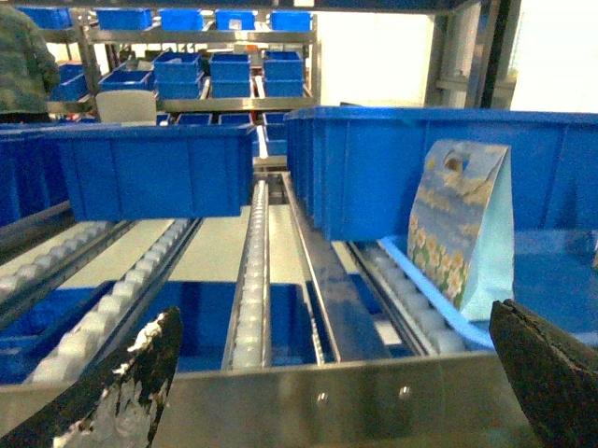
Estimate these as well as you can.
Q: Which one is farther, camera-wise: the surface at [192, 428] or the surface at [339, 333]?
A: the surface at [339, 333]
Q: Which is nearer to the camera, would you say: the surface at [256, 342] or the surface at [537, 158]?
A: the surface at [256, 342]
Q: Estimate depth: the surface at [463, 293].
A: 12.7 in
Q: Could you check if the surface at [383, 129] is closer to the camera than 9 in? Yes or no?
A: no
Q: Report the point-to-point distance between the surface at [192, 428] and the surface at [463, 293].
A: 9.3 in
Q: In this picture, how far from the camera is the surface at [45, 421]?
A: 2.4 in
